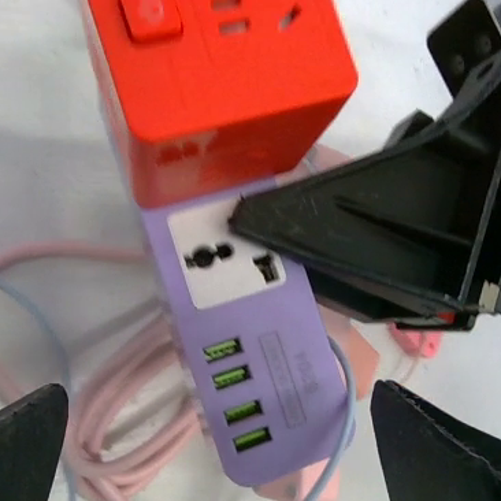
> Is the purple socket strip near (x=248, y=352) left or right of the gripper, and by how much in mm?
8mm right
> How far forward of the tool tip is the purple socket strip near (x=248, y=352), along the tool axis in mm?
Approximately 26mm
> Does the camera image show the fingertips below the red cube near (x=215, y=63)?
Yes
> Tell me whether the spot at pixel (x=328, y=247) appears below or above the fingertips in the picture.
Above
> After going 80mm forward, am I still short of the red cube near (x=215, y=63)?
No
